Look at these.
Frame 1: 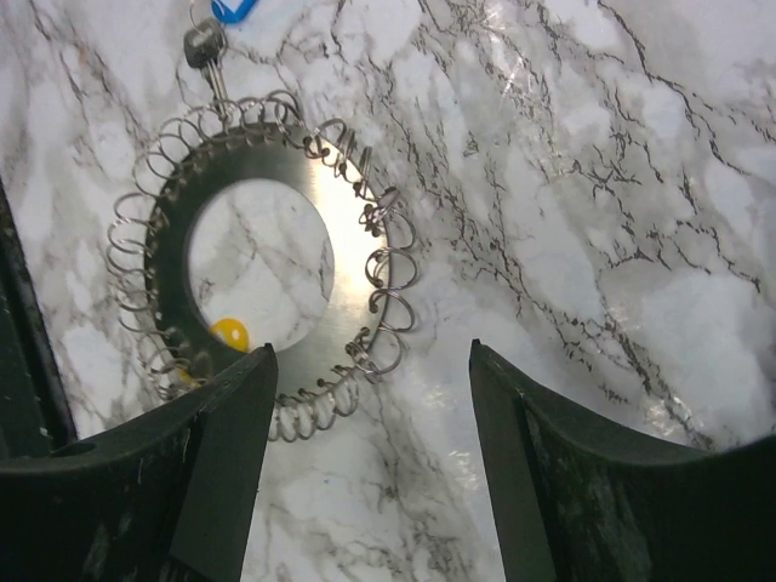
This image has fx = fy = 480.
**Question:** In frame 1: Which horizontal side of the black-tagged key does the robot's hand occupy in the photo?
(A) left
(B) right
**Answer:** (B) right

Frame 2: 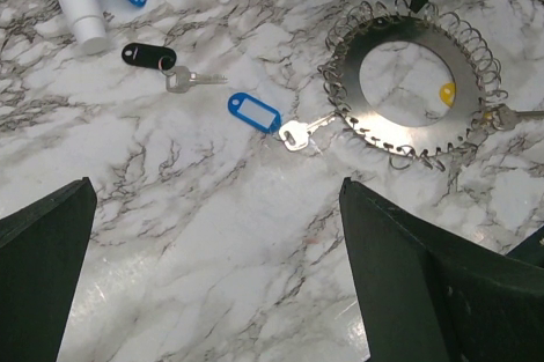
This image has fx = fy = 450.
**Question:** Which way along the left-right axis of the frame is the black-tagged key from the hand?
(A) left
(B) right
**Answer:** (A) left

